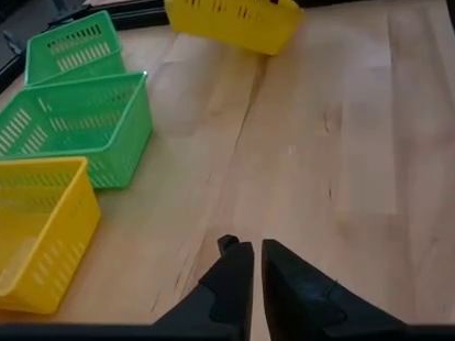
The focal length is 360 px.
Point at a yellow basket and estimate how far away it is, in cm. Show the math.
Location: (237, 19)
Endpoints: (171, 25), (297, 25)
Span in the image = 297 − 171 = 126 px
True span ≈ 14.4 cm
Distance from the camera = focal length × true span ÷ span in the image = 360 × 14.4 ÷ 126 = 41.1 cm
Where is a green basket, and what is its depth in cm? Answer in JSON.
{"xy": [84, 118], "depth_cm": 38.5}
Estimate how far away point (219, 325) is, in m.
0.058
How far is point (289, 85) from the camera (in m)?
0.386
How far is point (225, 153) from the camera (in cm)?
33.2
